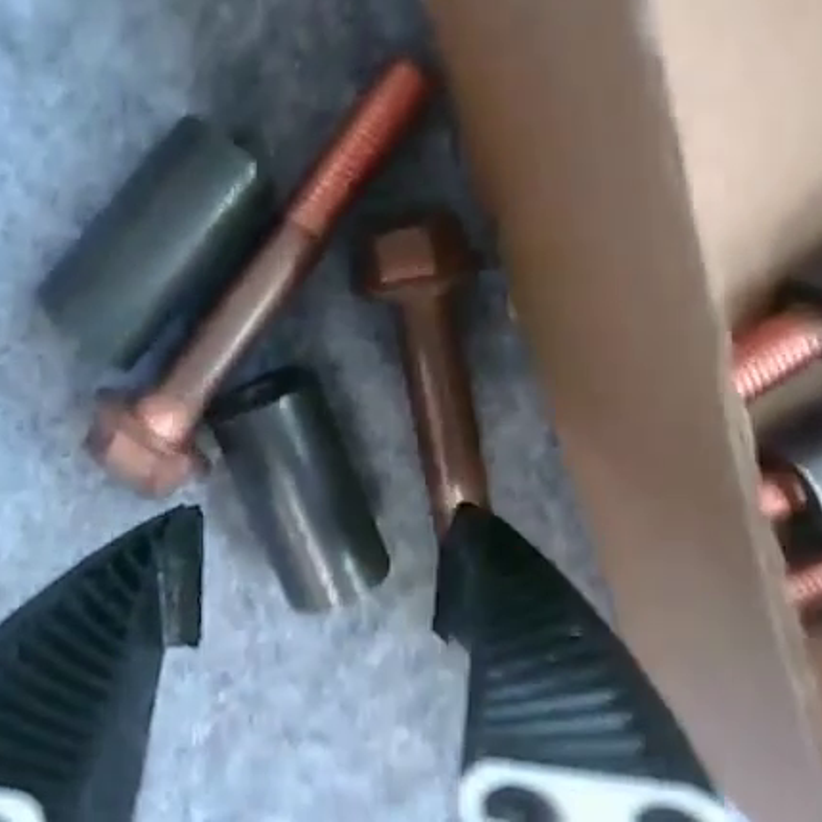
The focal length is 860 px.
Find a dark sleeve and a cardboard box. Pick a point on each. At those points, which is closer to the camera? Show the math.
Dark sleeve: pixel (299, 487), depth ≈ 12.6 cm
Cardboard box: pixel (581, 286), depth ≈ 10.5 cm
Depths: 10.5 < 12.6
Answer: cardboard box
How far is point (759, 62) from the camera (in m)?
0.138
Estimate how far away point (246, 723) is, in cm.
14.5
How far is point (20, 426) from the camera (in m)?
0.131
